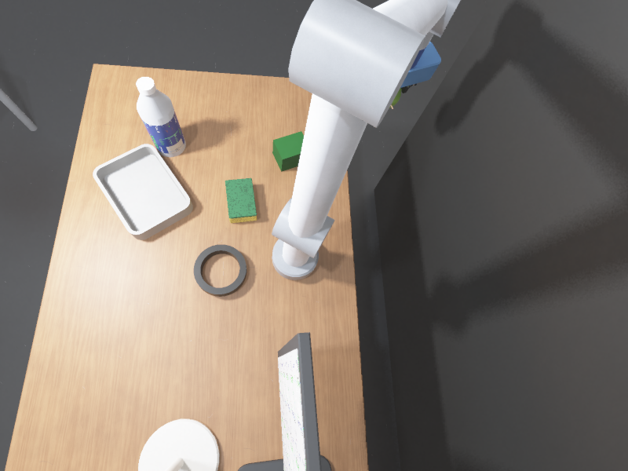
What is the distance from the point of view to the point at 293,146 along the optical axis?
79.8 cm

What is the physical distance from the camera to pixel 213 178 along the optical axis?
0.806m

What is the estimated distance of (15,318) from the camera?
122.6cm

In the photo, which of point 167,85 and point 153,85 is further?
point 167,85

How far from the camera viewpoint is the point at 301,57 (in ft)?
0.852

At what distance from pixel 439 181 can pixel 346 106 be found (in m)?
0.768

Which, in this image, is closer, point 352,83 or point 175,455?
point 352,83

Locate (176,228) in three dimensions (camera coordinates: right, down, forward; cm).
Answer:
(-28.8, -1.6, 75.8)

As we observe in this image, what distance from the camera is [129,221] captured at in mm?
746

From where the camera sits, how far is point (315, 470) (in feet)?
0.670

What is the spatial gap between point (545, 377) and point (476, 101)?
1.884 ft

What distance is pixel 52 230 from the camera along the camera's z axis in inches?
52.73

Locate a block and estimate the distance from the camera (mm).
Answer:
[288,151], 793 mm

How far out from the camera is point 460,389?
861 millimetres

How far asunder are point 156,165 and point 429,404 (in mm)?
947

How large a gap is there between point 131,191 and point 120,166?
0.202ft

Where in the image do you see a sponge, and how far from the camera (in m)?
(240, 200), 0.762 m

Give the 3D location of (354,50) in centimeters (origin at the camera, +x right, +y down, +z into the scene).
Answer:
(2.8, -12.6, 24.7)

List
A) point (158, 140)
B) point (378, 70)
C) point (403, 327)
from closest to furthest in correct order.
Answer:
point (378, 70) → point (158, 140) → point (403, 327)

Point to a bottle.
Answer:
(159,118)
